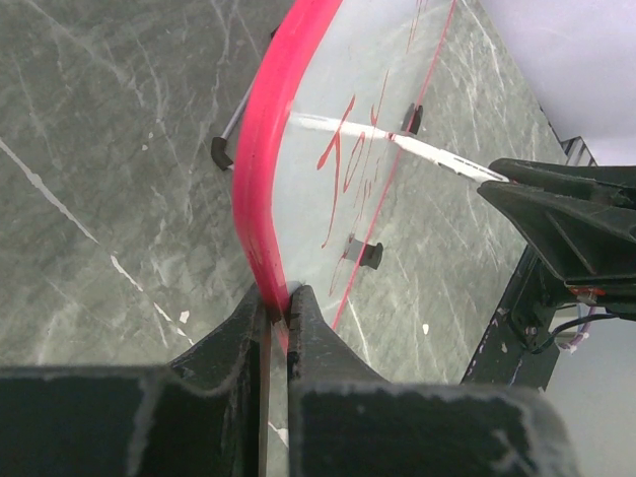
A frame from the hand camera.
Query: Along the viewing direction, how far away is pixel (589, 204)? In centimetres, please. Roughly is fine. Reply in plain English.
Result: Pixel (589, 204) appears at a camera distance of 23 centimeters.
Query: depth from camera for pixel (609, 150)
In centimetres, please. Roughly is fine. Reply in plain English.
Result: The camera depth at pixel (609, 150) is 71 centimeters.
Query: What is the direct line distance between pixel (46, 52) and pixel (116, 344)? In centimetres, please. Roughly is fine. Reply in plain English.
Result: The Euclidean distance from pixel (46, 52) to pixel (116, 344) measures 19 centimeters.
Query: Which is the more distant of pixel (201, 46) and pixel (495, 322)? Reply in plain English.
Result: Between pixel (201, 46) and pixel (495, 322), the greater distance from the camera belongs to pixel (495, 322).
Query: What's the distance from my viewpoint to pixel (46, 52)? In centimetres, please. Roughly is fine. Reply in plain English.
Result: Relative to the camera, pixel (46, 52) sits at a depth of 27 centimeters.
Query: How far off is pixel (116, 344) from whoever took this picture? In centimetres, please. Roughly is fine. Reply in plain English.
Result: The range from the camera to pixel (116, 344) is 27 centimeters.
